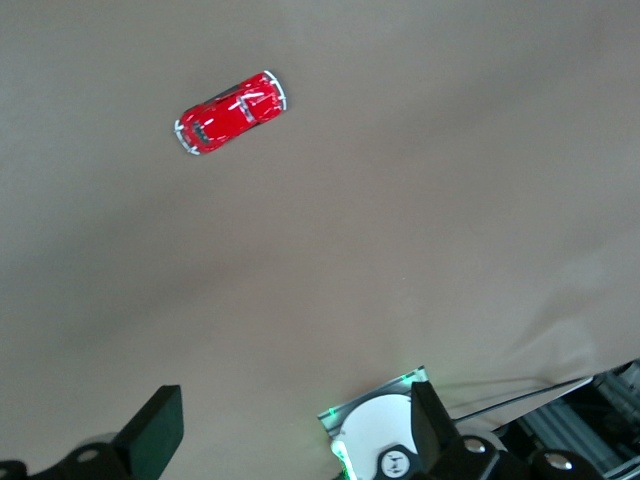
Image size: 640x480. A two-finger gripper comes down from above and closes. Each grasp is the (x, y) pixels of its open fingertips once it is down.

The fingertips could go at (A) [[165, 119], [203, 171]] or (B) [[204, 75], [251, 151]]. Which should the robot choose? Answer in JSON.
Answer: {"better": "B", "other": "slips"}

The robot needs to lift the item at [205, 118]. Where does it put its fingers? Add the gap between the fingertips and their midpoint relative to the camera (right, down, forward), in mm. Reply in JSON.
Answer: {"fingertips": [[215, 85], [247, 140]], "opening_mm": 63, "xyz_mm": [-95, -137, 404]}

